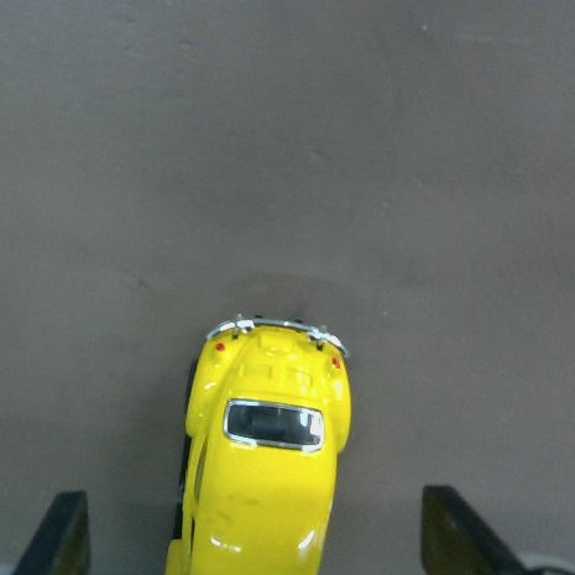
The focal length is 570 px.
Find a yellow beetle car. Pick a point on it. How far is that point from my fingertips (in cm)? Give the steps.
Where the fingertips would meet: pixel (252, 508), depth ≈ 16.0 cm
Yellow beetle car: pixel (271, 401), depth ≈ 15.2 cm
Forward = object depth − fingertip depth = 15.2 − 16.0 = -0.8 cm
Right of the fingertips ≈ 0.4 cm
Down from the fingertips ≈ -3.1 cm
Total distance = √(forward² + right² + down²) = √((-0.8)² + 0.4² + (-3.1)²) = 3.2 cm
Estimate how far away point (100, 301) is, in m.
0.178
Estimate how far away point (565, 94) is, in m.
0.161
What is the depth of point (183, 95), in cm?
16.6
